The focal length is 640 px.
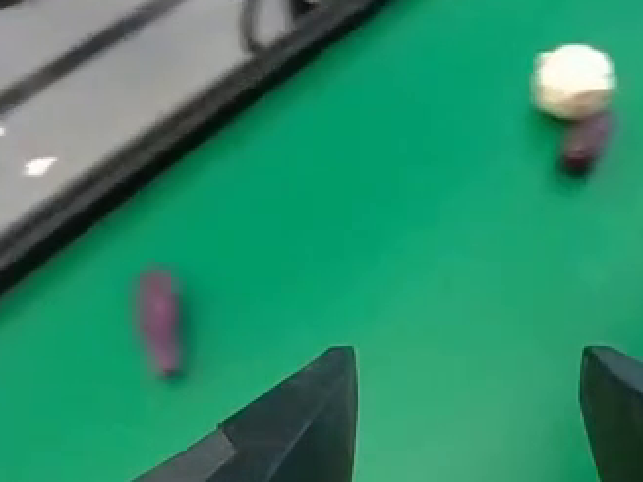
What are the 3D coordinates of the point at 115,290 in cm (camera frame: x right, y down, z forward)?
(-11.0, 2.7, 36.2)

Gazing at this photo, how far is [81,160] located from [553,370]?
4.722 ft

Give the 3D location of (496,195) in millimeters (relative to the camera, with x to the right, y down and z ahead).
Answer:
(106, -27, 376)

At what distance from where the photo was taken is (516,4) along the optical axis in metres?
0.47

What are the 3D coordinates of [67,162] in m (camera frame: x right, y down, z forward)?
(-0.573, -0.178, 1.566)

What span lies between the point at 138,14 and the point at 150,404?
171.5 cm

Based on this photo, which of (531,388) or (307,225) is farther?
(307,225)

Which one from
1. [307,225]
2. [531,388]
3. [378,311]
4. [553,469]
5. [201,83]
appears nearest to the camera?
[553,469]

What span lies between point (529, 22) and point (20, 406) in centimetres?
40.5

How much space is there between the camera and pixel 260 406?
8.1cm

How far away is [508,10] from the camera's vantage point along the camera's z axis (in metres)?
0.47

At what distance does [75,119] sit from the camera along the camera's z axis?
1.64 m

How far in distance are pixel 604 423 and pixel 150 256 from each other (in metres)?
0.31

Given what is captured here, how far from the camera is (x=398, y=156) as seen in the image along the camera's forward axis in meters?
0.40

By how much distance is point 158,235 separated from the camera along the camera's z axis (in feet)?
1.24

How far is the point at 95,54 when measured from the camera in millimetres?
1766

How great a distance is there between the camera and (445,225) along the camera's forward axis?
36.8 cm

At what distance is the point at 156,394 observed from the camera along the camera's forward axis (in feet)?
1.07

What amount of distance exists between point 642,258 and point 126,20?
68.90 inches

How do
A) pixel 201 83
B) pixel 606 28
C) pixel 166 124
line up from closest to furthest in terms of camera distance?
1. pixel 166 124
2. pixel 606 28
3. pixel 201 83

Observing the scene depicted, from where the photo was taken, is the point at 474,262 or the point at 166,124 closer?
the point at 474,262

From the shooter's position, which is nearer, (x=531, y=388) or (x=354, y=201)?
(x=531, y=388)

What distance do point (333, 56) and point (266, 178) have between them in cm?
11.3
